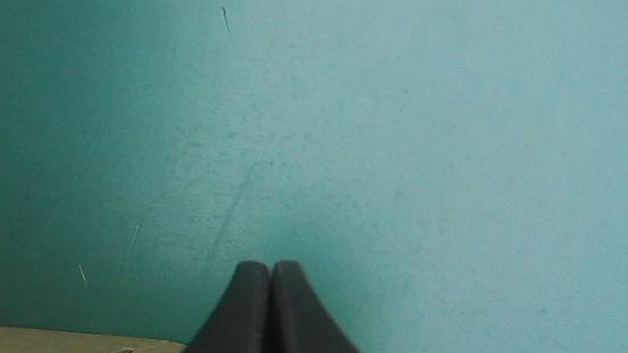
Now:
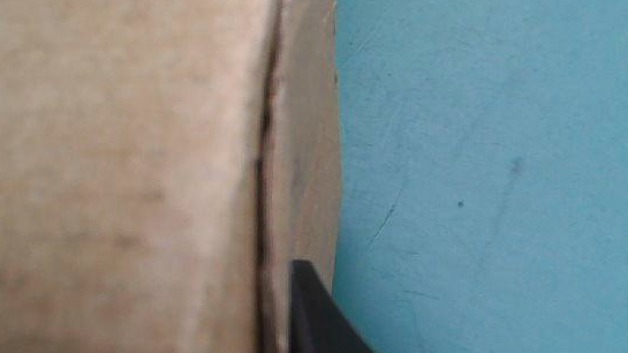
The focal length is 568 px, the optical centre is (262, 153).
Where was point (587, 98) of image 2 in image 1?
[318, 187]
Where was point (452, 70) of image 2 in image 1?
[178, 181]
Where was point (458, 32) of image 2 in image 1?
[177, 135]
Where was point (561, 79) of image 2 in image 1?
[290, 169]
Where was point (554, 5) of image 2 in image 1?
[271, 85]
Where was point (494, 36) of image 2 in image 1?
[215, 132]
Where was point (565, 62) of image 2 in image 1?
[291, 150]
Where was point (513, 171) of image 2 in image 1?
hidden
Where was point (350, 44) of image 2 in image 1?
[63, 170]
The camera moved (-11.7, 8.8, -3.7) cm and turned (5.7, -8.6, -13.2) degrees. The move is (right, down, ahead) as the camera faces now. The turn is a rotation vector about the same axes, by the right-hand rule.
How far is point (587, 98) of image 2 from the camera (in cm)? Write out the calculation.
Same point in image 1: (318, 187)
Lens distortion: small
Without the rotation = (318, 187) rotated by (-5.7, 8.6, 13.2) degrees = (390, 268)
Parallax in x = 390 - 587 = -197 px
Pixels from centre = 390 - 262 = 128 px
Depth = (focal length · move right - pixels from centre · move ahead) / parallax = (568 · (-11.7) - 128 · (-3.7)) / (-197) = (-6645.6 - (-473.6)) / (-197) = -6172 / (-197) = 31.3 cm
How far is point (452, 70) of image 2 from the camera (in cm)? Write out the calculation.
Same point in image 1: (178, 181)
Lens distortion: small
Without the rotation = (178, 181) rotated by (-5.7, 8.6, 13.2) degrees = (252, 227)
Parallax in x = 252 - 452 = -200 px
Pixels from centre = 252 - 262 = -10 px
Depth = (focal length · move right - pixels from centre · move ahead) / parallax = (568 · (-11.7) - (-10) · (-3.7)) / (-200) = (-6645.6 - 37) / (-200) = -6682.6 / (-200) = 33.4 cm
